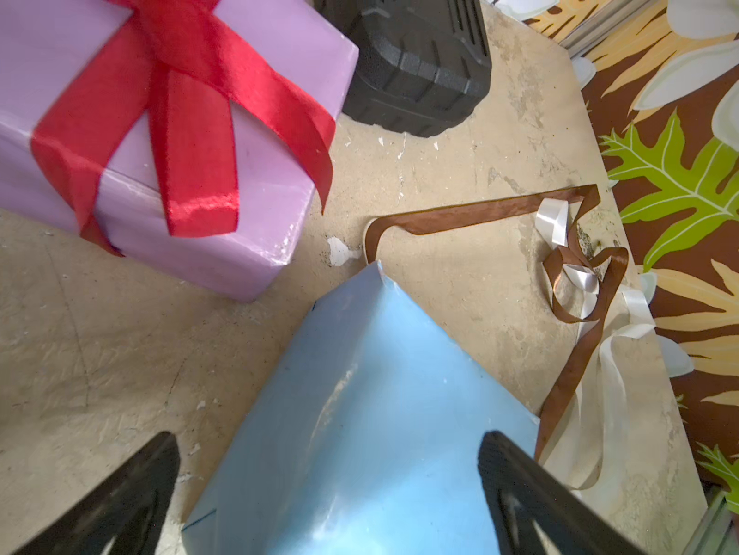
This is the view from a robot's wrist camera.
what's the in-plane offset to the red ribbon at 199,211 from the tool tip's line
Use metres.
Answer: left 0.041 m and up 0.061 m
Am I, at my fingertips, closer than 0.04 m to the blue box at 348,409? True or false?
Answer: true
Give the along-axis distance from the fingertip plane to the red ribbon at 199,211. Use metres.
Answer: 0.030 m
